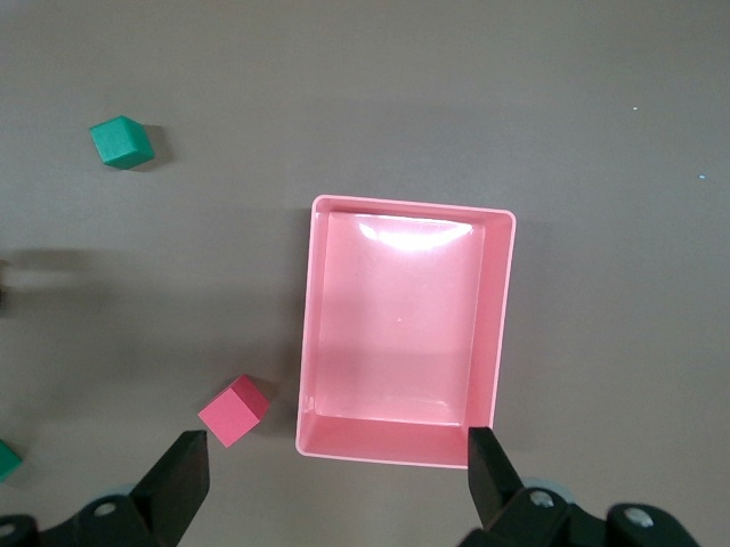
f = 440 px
Operator: What's the grasp width for the green cube located at (120, 137)? Give it in centimeters.
Robot: 6.3 cm
Operator: What's the 3D distance the pink bin located at (408, 278) to the green cube located at (120, 137)? Give it in centimeters.
Robot: 42.0 cm
